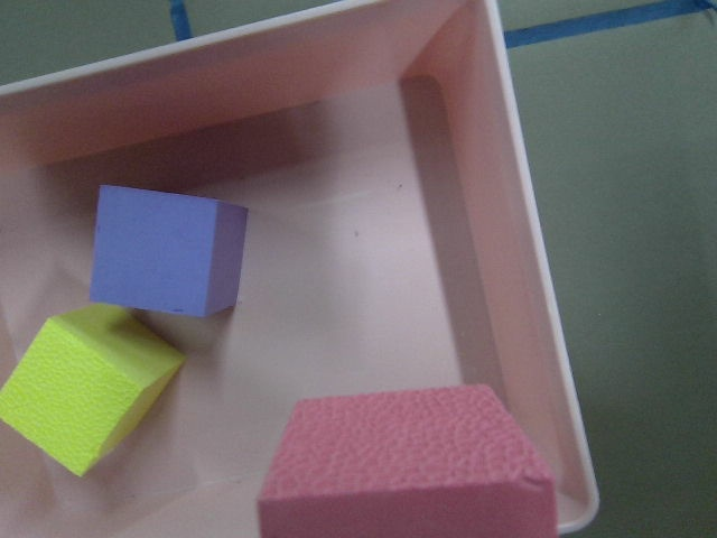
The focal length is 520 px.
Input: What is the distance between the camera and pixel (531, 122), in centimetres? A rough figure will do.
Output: ~31 centimetres
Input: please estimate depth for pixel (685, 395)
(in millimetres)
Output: ~325 millimetres
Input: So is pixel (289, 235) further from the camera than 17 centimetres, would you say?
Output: yes
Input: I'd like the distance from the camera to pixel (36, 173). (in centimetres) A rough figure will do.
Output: ~32 centimetres
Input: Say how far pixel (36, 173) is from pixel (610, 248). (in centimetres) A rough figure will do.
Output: ~36 centimetres
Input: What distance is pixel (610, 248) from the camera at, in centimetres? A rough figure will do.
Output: ~32 centimetres
